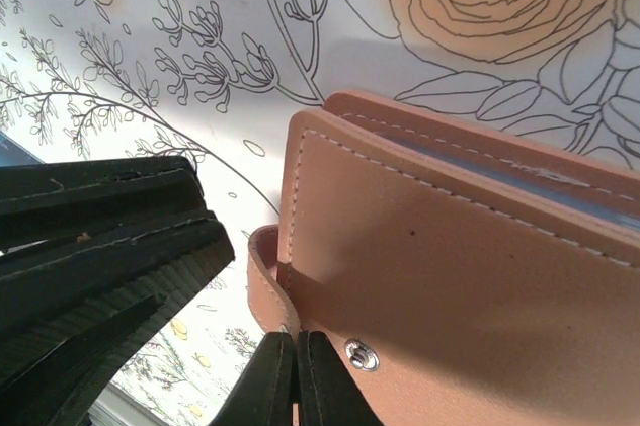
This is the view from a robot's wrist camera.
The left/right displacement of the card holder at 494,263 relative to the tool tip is 0.030 meters to the right.
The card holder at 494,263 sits 0.068 meters from the camera.
